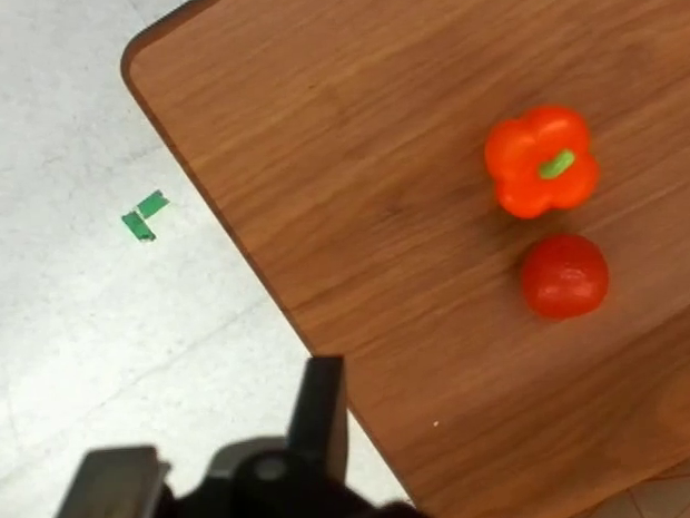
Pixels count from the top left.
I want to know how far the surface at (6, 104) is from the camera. 111.6 centimeters
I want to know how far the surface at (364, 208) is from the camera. 40.7 centimeters
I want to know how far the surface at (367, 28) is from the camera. 38.0 centimeters
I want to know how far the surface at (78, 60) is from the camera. 109.8 centimeters
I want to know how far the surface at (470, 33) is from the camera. 37.9 centimeters
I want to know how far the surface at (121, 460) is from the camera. 11.6 centimeters
